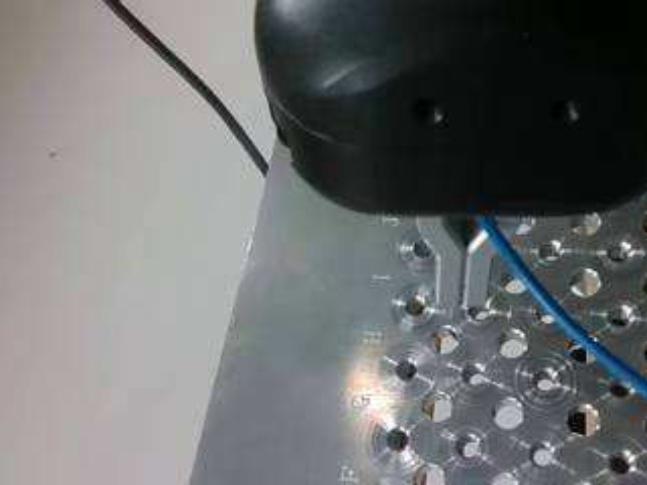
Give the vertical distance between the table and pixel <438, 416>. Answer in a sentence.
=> Relative to the table, the height of pixel <438, 416> is 0.0 cm.
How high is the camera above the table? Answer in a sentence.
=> The camera is 17.6 cm above the table.
